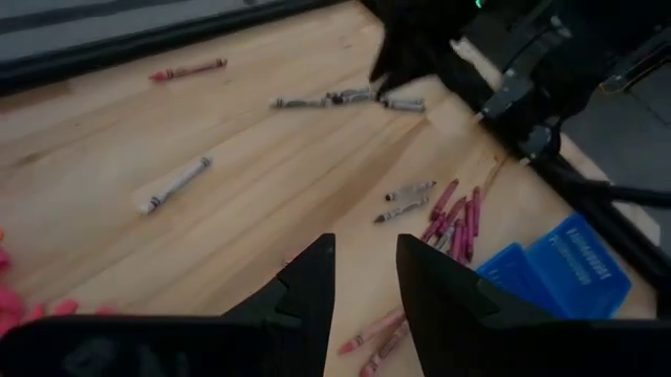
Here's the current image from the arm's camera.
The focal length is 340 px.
Question: In this picture, how far from the camera is the grey crayon seen at x=157, y=200?
Answer: About 29.9 centimetres

Question: Which way is the red crayon seen at x=164, y=74 from the fingertips, left or right, and how far?
Answer: Left: 19.9 centimetres

Question: Lateral shift needed to align the end effector with the grey crayon seen at x=157, y=200?
Answer: Left: 17.0 centimetres

Question: Give me the depth of the red crayon seen at x=164, y=74.
Answer: About 36.5 centimetres

